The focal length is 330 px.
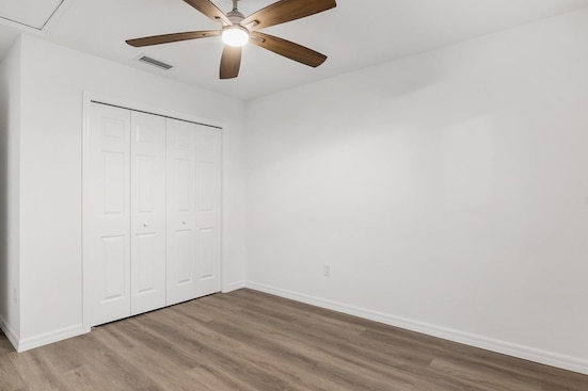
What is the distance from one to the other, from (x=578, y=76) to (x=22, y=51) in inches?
164

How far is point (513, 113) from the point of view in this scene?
2582 mm

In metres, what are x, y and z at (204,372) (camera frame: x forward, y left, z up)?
(2.22, 0.62, -1.23)

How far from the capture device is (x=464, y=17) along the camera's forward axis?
8.02 feet

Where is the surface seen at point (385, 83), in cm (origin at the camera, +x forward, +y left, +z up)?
(324, -89, 109)

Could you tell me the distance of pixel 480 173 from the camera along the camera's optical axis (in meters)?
2.71

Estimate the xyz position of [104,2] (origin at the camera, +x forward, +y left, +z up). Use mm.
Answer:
(2186, 1293, 1311)

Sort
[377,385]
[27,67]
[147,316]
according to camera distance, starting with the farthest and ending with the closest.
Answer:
[147,316] → [27,67] → [377,385]

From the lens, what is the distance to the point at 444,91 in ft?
9.53

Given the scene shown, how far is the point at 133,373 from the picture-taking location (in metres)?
2.18

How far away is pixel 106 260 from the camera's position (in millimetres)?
3055

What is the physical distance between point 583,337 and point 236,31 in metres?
3.08

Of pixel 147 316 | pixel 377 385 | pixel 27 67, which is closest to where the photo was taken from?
pixel 377 385

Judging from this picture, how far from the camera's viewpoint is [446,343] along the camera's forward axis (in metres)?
2.75

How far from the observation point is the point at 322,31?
2611mm

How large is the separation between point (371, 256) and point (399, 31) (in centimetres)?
202

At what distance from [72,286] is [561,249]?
3903mm

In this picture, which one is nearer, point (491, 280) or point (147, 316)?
point (491, 280)

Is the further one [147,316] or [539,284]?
[147,316]

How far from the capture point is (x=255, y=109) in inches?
171

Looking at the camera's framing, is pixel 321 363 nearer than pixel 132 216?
Yes

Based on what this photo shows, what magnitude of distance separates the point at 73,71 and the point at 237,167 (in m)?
2.06

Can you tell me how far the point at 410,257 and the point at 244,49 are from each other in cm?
242
